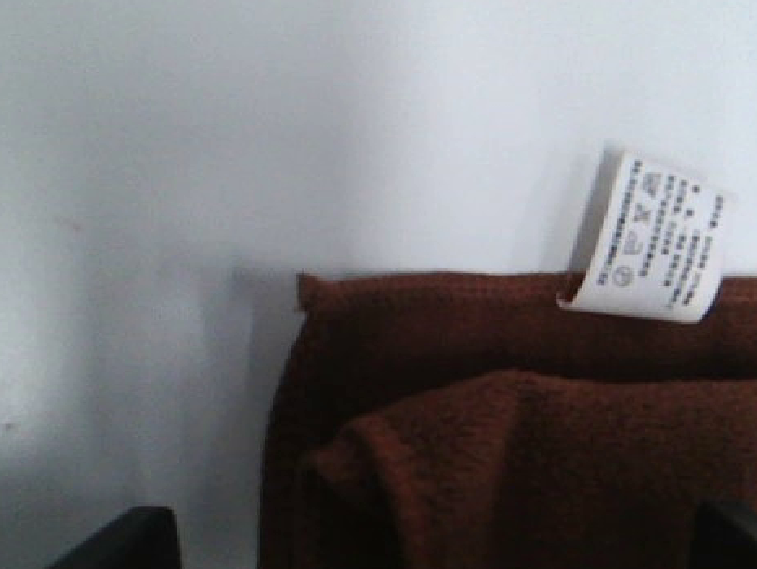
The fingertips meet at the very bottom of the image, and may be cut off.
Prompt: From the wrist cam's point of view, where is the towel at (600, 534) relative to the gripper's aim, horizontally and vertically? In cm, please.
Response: Go 2.6 centimeters to the right and 0.1 centimeters up.

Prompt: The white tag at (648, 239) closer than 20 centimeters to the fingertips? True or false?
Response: True.

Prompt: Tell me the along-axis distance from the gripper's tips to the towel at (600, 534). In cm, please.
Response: The towel at (600, 534): 0.6 centimeters.

